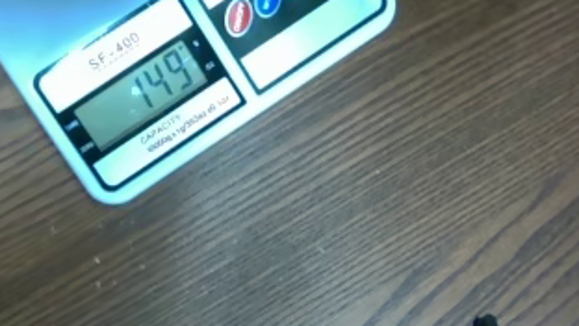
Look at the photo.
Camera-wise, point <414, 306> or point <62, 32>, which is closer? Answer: point <62, 32>
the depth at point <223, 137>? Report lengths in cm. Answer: 26.5 cm
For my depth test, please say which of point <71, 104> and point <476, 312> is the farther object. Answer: point <476, 312>
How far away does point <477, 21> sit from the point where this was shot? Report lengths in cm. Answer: 29.3 cm
